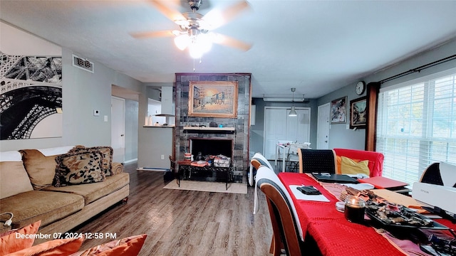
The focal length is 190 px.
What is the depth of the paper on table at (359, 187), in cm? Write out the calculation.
Endpoints: (341, 185), (372, 185)
Real size ≈ 25.6 cm
Size in pixels = 372 − 341 = 31 px
Depth = focal length × real size / size in pixels = 190 × 25.6 / 31 = 156.9 cm
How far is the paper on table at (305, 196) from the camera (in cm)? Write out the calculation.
Endpoints: (288, 185), (329, 201)
Real size ≈ 29.5 cm
Size in pixels = √((329 − 288)² + (201 − 185)²) = 44 px
Depth = focal length × real size / size in pixels = 190 × 29.5 / 44 = 127.4 cm
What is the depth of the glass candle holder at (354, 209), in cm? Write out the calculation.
Endpoints: (354, 195), (354, 222)
Real size ≈ 13.8 cm
Size in pixels = 222 − 195 = 27 px
Depth = focal length × real size / size in pixels = 190 × 13.8 / 27 = 97.1 cm
